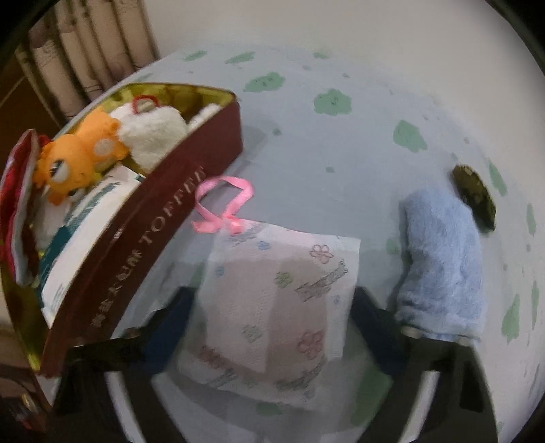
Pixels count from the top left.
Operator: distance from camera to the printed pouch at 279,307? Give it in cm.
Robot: From the viewpoint of this photo, the printed pouch at 279,307 is 11.2 cm away.
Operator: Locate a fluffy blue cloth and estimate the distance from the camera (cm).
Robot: 443,266, 8.8 cm
